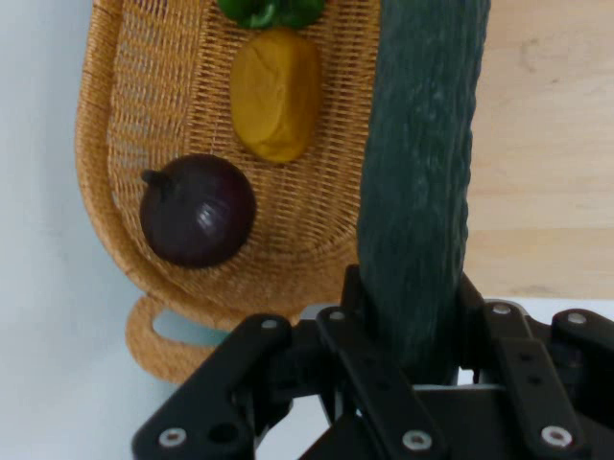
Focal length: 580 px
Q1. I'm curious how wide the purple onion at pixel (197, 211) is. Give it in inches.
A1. 3.0 in

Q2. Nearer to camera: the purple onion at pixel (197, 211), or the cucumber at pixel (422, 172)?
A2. the cucumber

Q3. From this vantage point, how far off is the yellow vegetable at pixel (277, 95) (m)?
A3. 0.377 m

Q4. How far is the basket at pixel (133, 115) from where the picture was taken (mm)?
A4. 439 mm

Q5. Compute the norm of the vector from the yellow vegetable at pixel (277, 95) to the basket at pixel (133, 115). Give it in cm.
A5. 12.7 cm

